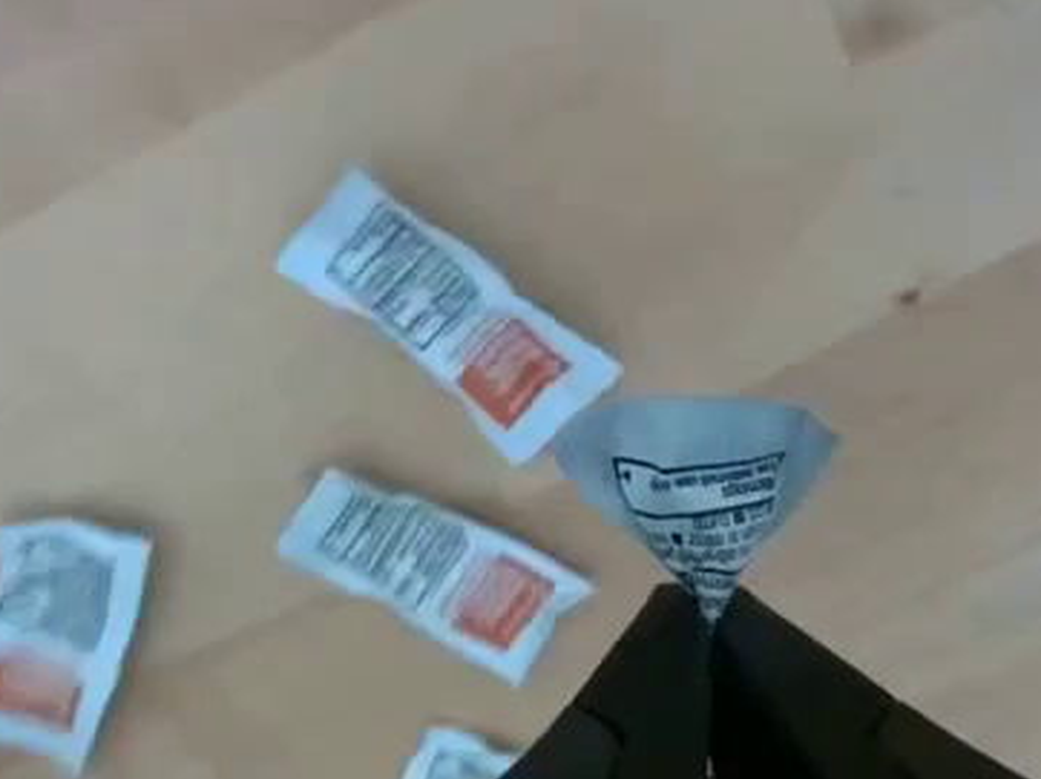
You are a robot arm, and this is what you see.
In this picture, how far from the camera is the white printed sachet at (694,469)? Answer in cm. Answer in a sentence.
Relative to the camera, the white printed sachet at (694,469) sits at a depth of 10.5 cm.
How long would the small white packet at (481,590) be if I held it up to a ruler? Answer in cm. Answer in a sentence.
End to end, the small white packet at (481,590) spans about 5.8 cm.
